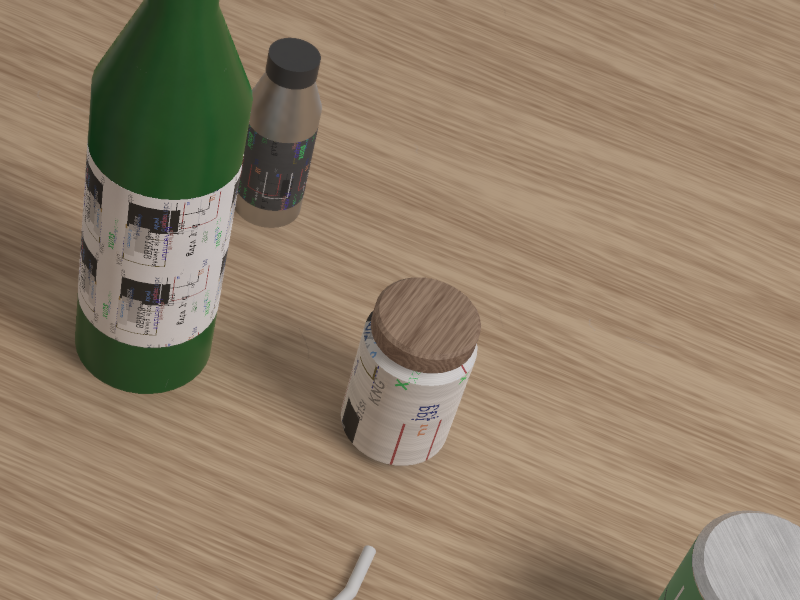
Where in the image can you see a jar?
[410,371]

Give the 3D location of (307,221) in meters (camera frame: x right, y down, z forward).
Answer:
(-0.058, -0.049, 0.937)

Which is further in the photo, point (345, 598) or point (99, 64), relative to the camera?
point (345, 598)

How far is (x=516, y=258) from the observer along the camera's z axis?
0.952 metres

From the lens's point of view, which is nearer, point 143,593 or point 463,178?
point 143,593

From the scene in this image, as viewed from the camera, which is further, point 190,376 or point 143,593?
point 190,376

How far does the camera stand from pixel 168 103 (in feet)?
2.231

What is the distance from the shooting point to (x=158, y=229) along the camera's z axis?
0.729 meters

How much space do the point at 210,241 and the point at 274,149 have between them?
0.141m

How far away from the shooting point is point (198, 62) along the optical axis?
26.59 inches

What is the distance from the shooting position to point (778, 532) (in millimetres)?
706

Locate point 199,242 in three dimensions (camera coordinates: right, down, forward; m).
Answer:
(-0.099, -0.028, 0.746)

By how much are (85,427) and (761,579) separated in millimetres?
356

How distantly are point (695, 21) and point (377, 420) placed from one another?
0.524m

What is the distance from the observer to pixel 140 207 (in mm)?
719

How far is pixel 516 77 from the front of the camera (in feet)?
3.528

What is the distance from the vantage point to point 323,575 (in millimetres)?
770

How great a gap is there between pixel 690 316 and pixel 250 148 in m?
0.295
